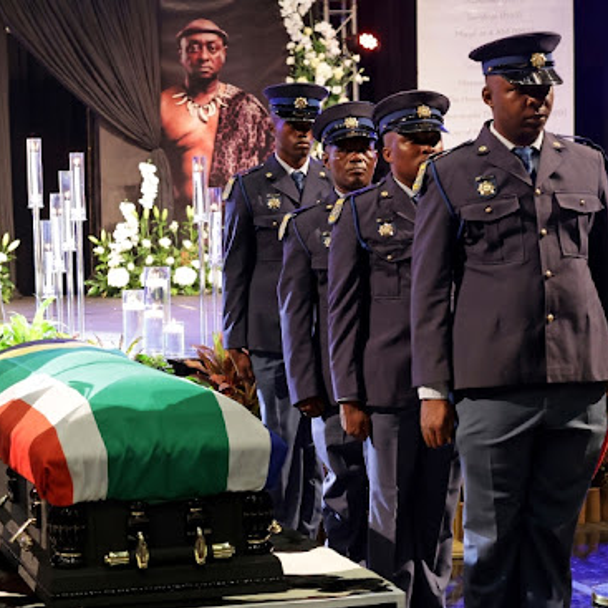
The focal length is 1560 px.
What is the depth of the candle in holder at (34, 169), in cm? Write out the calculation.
Edge pixels: (33, 137), (35, 210)
True size ≈ 35.5 cm
Size in the image = √((35 - 33)² + (210 - 137)²) = 73 px
Distance = focal length × true size / size in the image = 1560 × 35.5 / 73 = 758.6 cm
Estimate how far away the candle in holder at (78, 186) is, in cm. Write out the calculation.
Edge pixels: (76, 152), (79, 221)
True size ≈ 34.2 cm
Size in the image = √((79 - 76)² + (221 - 152)²) = 69 px
Distance = focal length × true size / size in the image = 1560 × 34.2 / 69 = 773.2 cm
